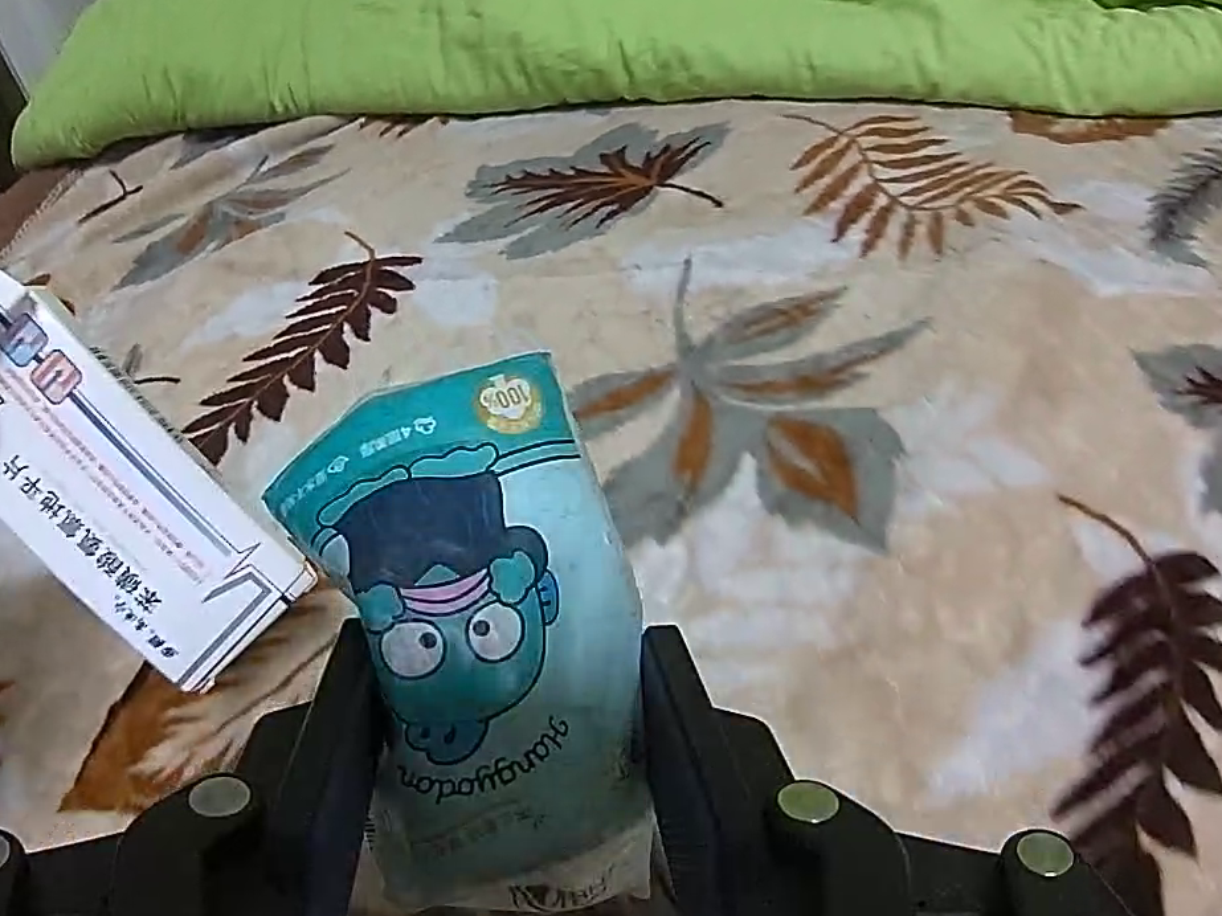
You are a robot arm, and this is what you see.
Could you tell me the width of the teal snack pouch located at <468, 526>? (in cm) 3.8
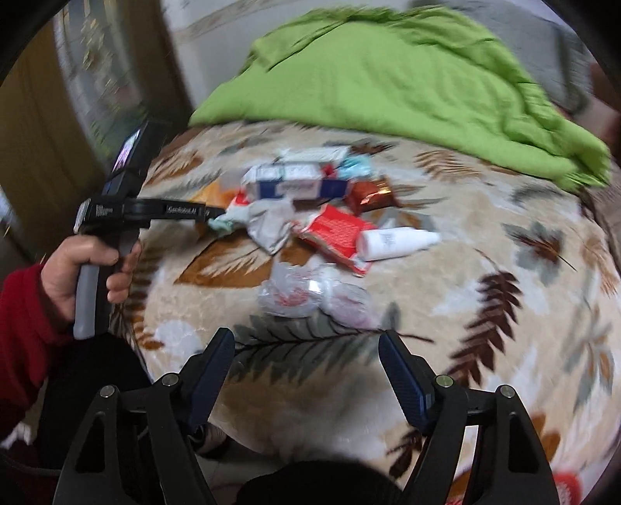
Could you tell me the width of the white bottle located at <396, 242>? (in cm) 3.0
